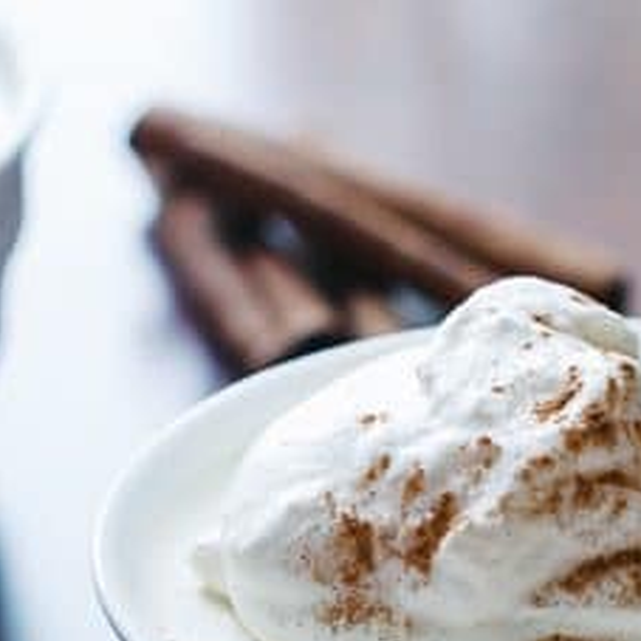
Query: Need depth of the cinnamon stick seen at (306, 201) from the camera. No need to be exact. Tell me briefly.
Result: Around 58 cm.
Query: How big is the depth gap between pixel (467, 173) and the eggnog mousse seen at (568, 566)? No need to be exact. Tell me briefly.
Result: By about 23 cm.
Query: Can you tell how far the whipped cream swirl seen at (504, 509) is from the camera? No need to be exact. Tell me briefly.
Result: It's roughly 39 cm from the lens.
